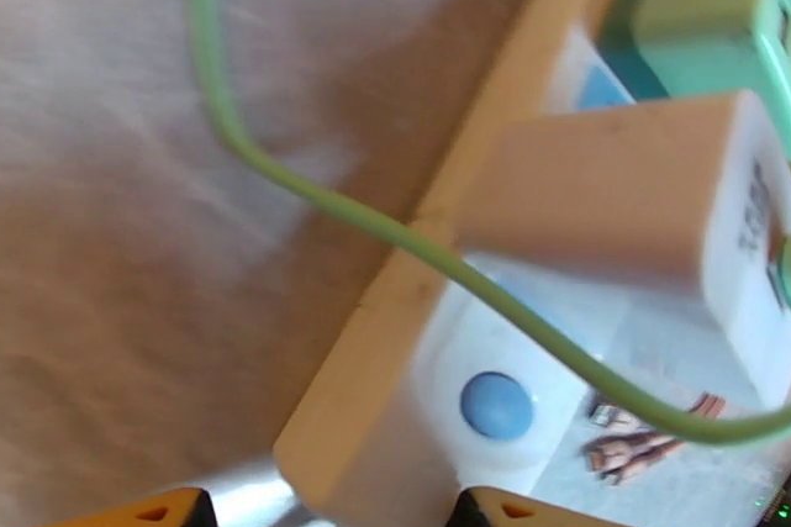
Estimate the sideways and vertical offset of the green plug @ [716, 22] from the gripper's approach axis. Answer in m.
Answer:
Right by 0.073m, up by 0.090m
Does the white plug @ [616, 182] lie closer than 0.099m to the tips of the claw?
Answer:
Yes
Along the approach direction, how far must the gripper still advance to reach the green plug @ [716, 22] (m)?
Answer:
Around 0.023m
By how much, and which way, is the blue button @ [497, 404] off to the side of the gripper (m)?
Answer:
Right by 0.031m
